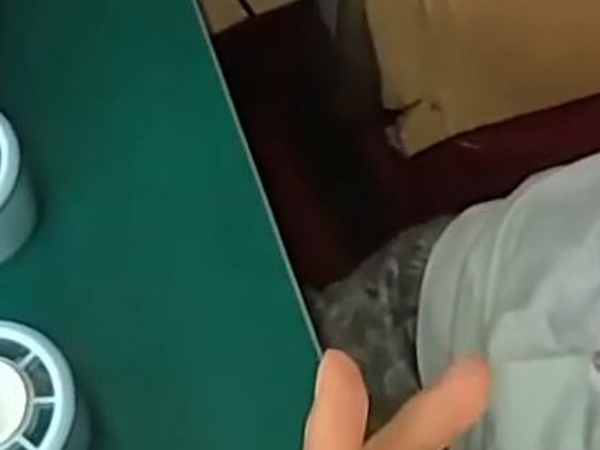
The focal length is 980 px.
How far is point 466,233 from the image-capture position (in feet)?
1.852

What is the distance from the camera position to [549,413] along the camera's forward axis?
456mm

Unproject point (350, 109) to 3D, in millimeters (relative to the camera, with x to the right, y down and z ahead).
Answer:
(35, -80, 674)

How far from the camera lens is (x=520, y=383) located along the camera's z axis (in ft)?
1.525

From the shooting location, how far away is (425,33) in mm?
576

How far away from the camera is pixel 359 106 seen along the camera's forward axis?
674 millimetres

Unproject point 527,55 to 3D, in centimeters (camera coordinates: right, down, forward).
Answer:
(13.6, -10.2, 59.2)

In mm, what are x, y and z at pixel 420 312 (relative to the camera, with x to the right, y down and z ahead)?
(66, 47, 548)

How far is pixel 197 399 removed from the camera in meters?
0.426

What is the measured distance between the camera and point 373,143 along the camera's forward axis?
2.251 feet

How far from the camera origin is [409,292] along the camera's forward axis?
0.562 metres

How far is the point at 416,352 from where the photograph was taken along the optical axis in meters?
0.547

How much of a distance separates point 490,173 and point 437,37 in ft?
0.523
